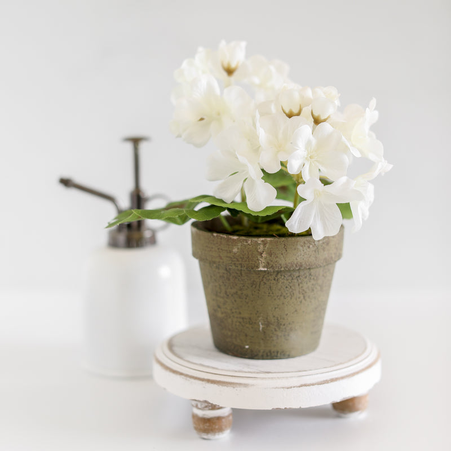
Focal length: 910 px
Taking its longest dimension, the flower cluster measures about 15.2 cm.
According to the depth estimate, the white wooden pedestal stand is 59.2 cm from the camera.
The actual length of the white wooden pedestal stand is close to 15.1 cm.
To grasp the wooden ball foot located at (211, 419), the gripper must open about 2.8 cm.
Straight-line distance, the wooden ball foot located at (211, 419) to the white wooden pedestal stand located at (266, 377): 5.2 cm.
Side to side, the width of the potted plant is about 20.0 cm.
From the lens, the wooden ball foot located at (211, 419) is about 61.1 cm away.
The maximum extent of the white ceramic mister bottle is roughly 19.5 cm.
